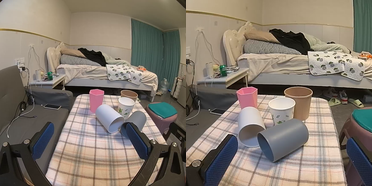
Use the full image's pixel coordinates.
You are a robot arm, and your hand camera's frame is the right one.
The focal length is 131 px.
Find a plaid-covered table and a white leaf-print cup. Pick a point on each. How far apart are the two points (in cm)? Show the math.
Plaid-covered table: pixel (282, 184), depth ≈ 20.8 cm
White leaf-print cup: pixel (282, 110), depth ≈ 32.2 cm
Offset in the image plane ≈ 13.5 cm
Depth offset = 32.2 − 20.8 = 11.4 cm
Total distance = √(offset in the image plane² + depth offset²) = √(13.5² + 11.4²) = 17.7 cm
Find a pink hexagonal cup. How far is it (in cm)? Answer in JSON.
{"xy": [247, 96], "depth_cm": 38.1}
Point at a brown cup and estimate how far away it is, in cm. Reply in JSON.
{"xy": [298, 102], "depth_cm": 38.3}
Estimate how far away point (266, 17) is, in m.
2.550
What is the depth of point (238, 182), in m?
0.204
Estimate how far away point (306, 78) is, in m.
1.466
